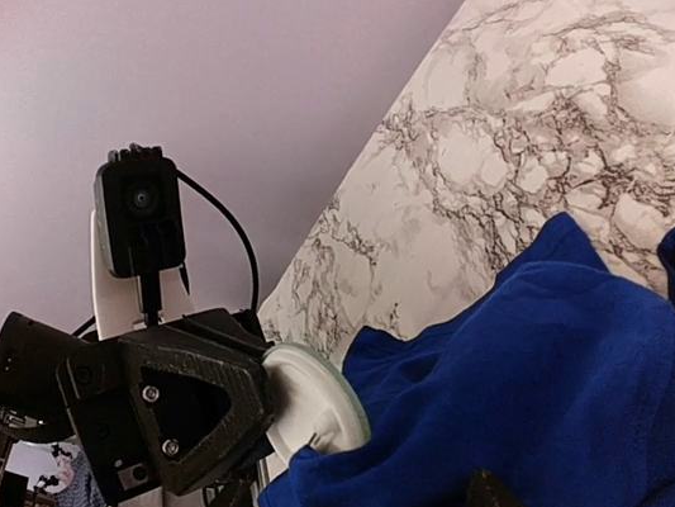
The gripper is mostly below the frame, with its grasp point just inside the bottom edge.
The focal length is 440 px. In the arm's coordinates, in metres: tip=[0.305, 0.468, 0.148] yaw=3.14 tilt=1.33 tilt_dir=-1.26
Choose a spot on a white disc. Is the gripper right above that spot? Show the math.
White disc: at (319, 412)
Where the gripper would land: (355, 500)
Error right in the picture ≈ 0.000 m
Error up in the picture ≈ 0.020 m
Picture right, in the arm's axes = (cos(yaw), sin(yaw)) = (cos(3.14), sin(3.14)) = (-1.000, 0.002)
Picture up, in the arm's axes = (-sin(yaw), cos(yaw)) = (-0.002, -1.000)
Move = error right × picture right + error up × picture up = 0.000 × (-1.000, 0.002) + 0.020 × (-0.002, -1.000) = (0.000, -0.020) m
Target = tip + move = (0.305, 0.468) + (0.000, -0.020) = (0.305, 0.448) m
Length of the move = √(0.000² + (-0.020)²) = 0.02000 m
Lined up (within 0.02 m)? 0.02000 ≥ 0.02, so no
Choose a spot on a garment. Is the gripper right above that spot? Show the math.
Garment: at (576, 384)
Where the gripper would land: (355, 500)
Error right in the picture ≈ 0.042 m
Error up in the picture ≈ 0.025 m
Picture right, in the arm's axes = (cos(yaw), sin(yaw)) = (cos(3.14), sin(3.14)) = (-1.000, 0.002)
Picture up, in the arm's axes = (-sin(yaw), cos(yaw)) = (-0.002, -1.000)
Move = error right × picture right + error up × picture up = 0.042 × (-1.000, 0.002) + 0.025 × (-0.002, -1.000) = (-0.042, -0.025) m
Target = tip + move = (0.305, 0.468) + (-0.042, -0.025) = (0.263, 0.443) m
Length of the move = √((-0.042)² + (-0.025)²) = 0.049 m
Lined up (within 0.02 m)? 0.049 ≥ 0.02, so no
